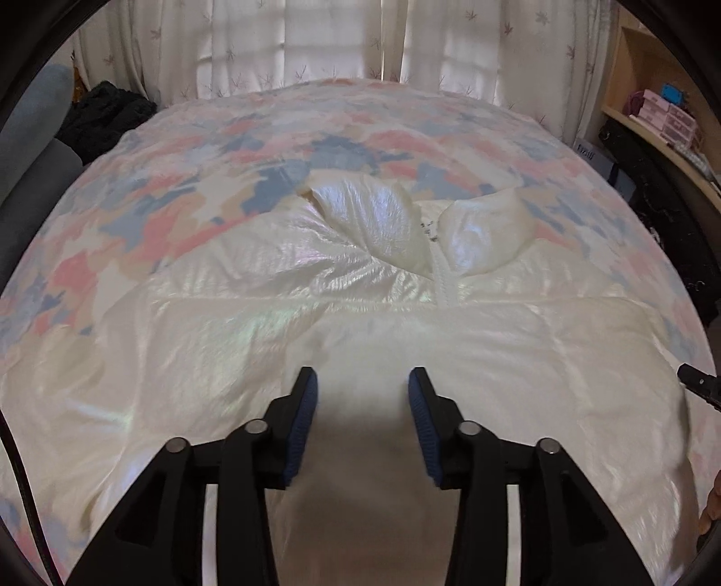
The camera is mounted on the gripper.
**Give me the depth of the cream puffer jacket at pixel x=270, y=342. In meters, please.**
0.155 m.

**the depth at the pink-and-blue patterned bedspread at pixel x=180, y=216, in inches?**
11.3 in.

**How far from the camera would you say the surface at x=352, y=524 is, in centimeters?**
9.7 cm.

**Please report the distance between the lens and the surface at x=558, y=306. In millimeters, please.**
188 mm.

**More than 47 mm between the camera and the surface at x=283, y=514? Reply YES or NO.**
YES.

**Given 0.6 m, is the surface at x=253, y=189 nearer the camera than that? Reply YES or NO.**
YES.

